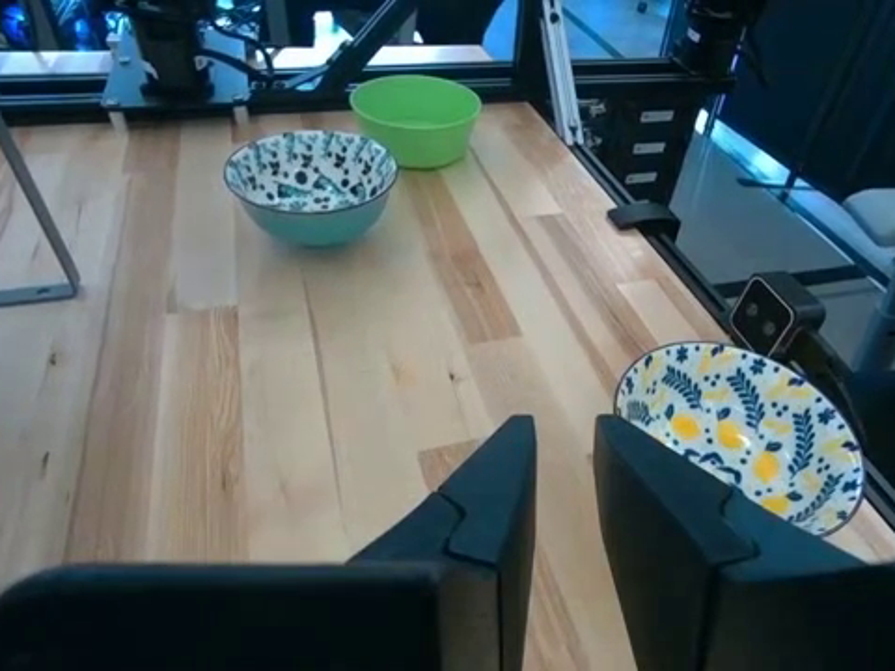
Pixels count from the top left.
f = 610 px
Give the distance from the end effector fingertips to the patterned bowl at column 722, row 403. (in millimeters) Just the number. 257
